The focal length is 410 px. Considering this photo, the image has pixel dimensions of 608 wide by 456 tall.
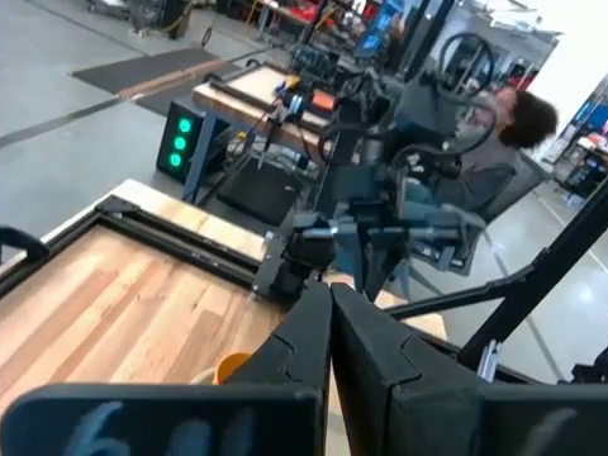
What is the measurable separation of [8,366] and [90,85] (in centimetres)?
334.5

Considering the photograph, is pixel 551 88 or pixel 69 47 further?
pixel 551 88

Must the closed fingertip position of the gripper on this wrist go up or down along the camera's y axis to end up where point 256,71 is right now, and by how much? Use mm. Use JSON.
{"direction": "up", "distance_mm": 847}

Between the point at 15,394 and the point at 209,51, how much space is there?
17.359 ft

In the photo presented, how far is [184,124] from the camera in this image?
93.17 inches

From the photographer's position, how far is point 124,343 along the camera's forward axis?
55.3 cm

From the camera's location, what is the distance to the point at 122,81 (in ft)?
11.56

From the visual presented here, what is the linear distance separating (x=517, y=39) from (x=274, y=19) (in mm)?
2954

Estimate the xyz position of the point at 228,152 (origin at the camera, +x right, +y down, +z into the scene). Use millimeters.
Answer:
(-469, -466, 2538)

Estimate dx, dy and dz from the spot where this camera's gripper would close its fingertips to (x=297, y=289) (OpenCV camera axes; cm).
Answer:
(-2.1, 8.9, 61.9)

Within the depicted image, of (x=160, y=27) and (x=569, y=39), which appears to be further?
(x=160, y=27)

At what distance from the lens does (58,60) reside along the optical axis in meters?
3.40

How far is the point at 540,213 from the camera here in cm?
510.2

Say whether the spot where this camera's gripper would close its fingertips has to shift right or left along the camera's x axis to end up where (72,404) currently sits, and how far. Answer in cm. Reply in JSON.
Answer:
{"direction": "left", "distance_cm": 2.7}

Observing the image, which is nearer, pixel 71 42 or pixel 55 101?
pixel 55 101

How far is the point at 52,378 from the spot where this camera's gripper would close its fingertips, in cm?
50.5

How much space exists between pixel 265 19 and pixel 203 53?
3.158 feet

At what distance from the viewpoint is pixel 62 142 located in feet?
7.99

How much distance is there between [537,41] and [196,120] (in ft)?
13.72

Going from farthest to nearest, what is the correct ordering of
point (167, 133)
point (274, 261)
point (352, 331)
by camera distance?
point (167, 133) > point (274, 261) > point (352, 331)

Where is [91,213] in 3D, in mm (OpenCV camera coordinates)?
(-377, -26, 717)

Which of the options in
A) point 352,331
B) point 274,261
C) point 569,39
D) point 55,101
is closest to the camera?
point 352,331

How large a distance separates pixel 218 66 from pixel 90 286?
4661 millimetres

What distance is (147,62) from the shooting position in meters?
4.18

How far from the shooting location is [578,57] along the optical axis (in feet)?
14.38

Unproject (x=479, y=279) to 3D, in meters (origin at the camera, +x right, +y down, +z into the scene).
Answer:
(1.304, 0.383, 3.069)

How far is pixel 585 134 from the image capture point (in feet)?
16.96
